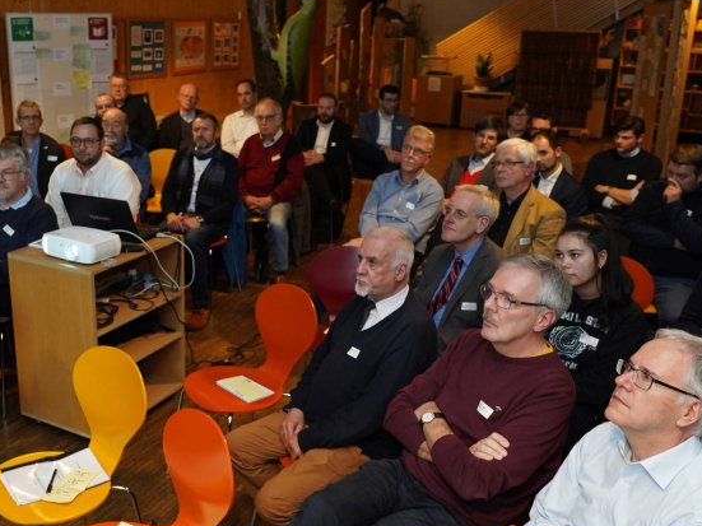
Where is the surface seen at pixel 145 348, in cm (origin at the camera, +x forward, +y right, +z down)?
(401, -113, 47)

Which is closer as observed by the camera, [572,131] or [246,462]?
[246,462]

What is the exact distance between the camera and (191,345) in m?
5.04

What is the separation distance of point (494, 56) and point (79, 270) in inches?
511

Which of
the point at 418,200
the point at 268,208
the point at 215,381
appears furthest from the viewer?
the point at 268,208

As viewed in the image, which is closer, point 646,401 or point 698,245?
point 646,401

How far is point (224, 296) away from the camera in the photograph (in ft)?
19.7

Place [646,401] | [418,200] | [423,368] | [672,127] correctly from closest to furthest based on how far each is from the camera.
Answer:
[646,401]
[423,368]
[418,200]
[672,127]

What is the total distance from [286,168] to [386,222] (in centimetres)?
140

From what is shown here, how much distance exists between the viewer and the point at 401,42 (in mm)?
14685

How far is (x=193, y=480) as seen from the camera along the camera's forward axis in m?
2.44

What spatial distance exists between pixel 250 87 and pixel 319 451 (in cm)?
551

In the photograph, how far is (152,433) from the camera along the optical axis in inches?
154

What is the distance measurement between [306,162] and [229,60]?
484 centimetres

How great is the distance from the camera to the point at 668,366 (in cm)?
209

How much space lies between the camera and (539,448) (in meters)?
2.45

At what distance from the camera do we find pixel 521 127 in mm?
6546

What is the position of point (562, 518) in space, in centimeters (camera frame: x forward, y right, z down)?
(228, 61, 75)

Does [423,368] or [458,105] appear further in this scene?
[458,105]

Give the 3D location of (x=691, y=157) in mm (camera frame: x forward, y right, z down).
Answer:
(4694, 1982, -622)

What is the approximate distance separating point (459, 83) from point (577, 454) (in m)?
13.8

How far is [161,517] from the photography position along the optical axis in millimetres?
3245

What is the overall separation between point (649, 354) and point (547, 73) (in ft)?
43.6
